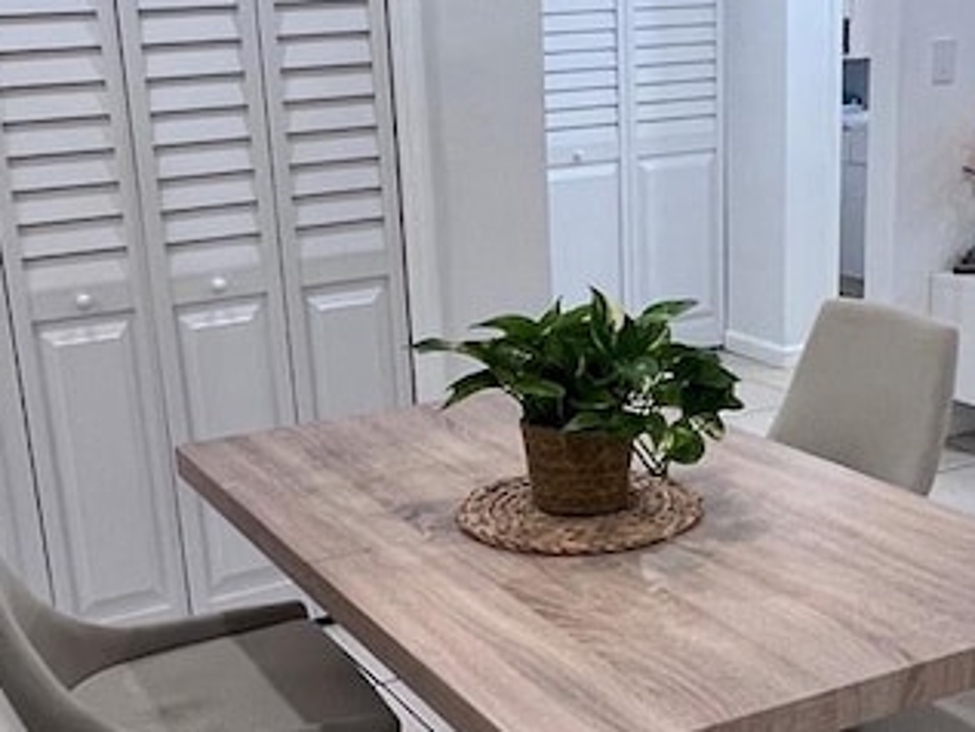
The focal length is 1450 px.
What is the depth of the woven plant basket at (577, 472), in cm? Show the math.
Edge pixels: (525, 472), (632, 472)
True size: about 14.9 cm
Size in the image = 632 - 525 = 107 px
Distance from the camera = focal length * true size / size in the image = 1450 * 14.9 / 107 = 201.9 cm
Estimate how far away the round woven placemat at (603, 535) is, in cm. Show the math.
Edge pixels: (456, 520), (702, 515)
True size: about 34.7 cm
Size in the image = sqrt((702 - 456)^2 + (520 - 515)^2) = 246 px
Distance from the camera = focal length * true size / size in the image = 1450 * 34.7 / 246 = 204.5 cm
